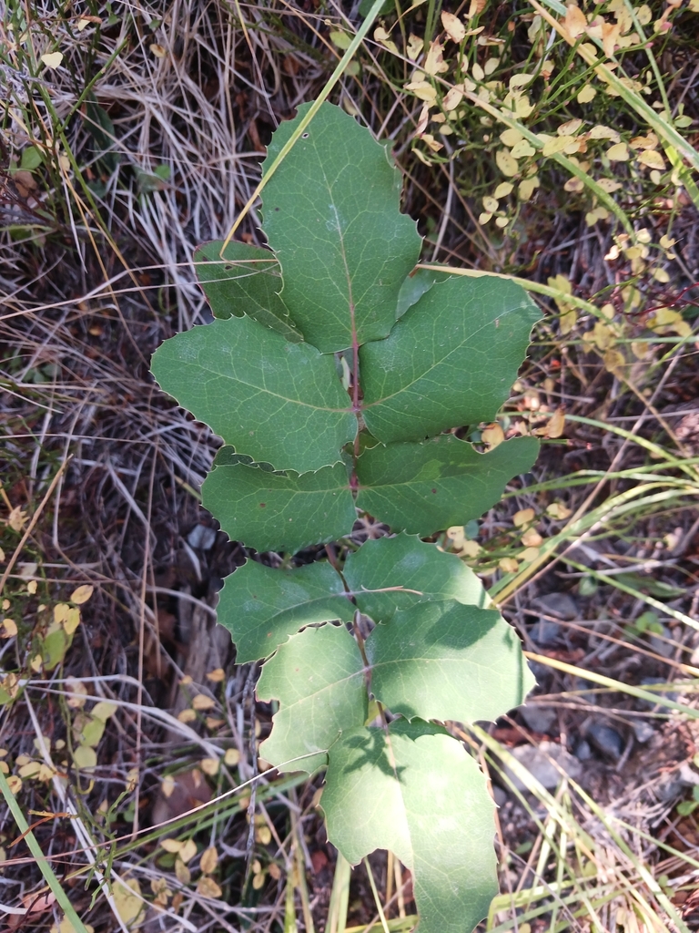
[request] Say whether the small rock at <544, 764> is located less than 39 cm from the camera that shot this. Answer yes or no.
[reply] Yes.
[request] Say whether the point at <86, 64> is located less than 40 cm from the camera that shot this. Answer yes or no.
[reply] Yes.
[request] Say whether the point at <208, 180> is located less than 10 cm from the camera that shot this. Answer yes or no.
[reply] No.
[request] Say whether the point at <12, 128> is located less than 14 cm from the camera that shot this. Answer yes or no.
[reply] No.
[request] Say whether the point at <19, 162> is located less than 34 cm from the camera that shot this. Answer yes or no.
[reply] Yes.
